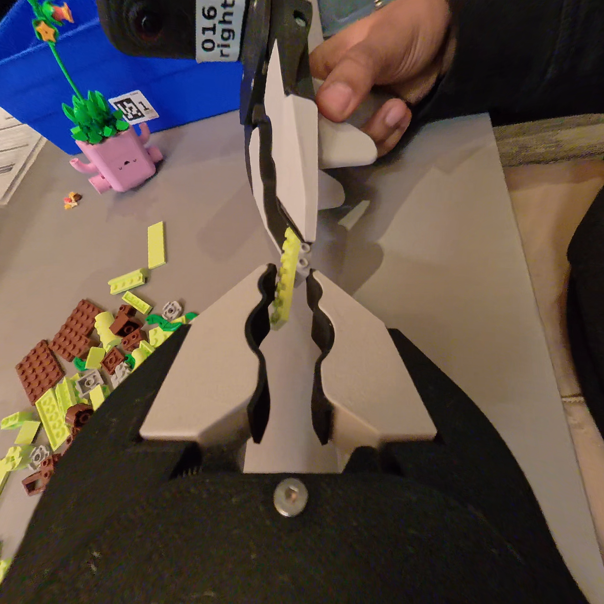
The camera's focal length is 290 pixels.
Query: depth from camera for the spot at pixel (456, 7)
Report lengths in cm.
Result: 16.2
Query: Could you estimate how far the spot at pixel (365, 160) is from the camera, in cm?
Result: 15.3
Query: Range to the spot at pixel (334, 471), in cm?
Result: 15.7
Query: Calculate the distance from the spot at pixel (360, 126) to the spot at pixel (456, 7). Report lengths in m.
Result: 0.074
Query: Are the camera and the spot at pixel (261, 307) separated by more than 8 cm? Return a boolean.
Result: true
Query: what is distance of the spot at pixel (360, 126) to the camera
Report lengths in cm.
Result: 18.8
